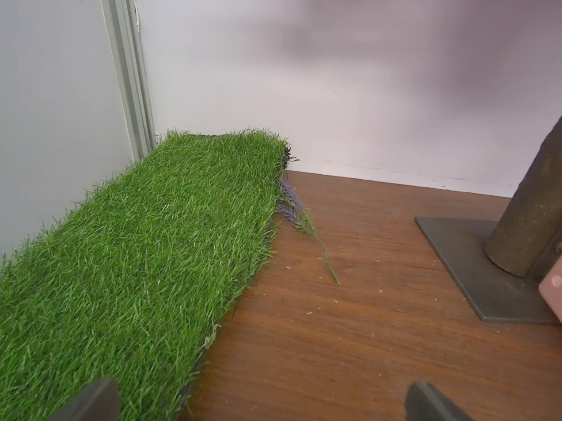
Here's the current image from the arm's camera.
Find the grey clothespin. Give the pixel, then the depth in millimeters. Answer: There isn't a grey clothespin in this view.
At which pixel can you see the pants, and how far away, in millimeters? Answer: This photo doesn't show any pants.
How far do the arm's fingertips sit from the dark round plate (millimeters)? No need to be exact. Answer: I don't see a dark round plate.
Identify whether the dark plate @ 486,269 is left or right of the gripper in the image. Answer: Right, I think.
